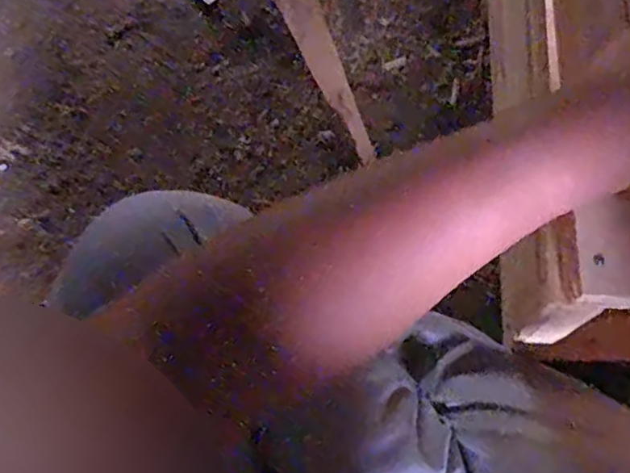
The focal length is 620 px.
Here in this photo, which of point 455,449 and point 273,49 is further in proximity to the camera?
point 273,49

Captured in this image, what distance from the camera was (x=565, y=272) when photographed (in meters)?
0.331

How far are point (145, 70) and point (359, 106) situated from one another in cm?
26.0

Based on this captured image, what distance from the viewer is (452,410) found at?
1.702ft

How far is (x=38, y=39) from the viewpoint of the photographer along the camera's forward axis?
2.584 feet

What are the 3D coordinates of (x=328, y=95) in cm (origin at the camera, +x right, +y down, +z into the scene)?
(1.6, -17.1, 73.3)

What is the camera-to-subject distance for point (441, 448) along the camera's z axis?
1.594 ft

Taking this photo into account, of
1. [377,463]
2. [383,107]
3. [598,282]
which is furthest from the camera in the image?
[383,107]

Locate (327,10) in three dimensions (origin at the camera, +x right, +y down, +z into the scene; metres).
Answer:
(0.016, -0.288, 0.759)

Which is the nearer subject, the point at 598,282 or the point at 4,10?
the point at 598,282

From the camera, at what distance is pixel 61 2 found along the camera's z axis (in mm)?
773

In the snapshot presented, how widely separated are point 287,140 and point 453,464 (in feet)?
1.280

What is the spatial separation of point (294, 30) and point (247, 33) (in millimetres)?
60

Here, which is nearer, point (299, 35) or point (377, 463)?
point (377, 463)

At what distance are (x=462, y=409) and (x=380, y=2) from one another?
0.495m

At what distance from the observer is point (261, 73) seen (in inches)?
29.57

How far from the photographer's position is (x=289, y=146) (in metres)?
0.719

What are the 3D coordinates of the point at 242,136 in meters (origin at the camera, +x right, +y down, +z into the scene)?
(-0.085, -0.118, 0.719)

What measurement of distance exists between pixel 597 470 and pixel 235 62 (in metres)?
0.569

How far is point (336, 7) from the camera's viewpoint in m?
0.759

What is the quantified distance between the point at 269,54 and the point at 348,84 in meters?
0.109

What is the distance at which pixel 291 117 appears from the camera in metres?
0.730

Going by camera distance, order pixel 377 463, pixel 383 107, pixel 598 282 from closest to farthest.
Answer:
1. pixel 598 282
2. pixel 377 463
3. pixel 383 107
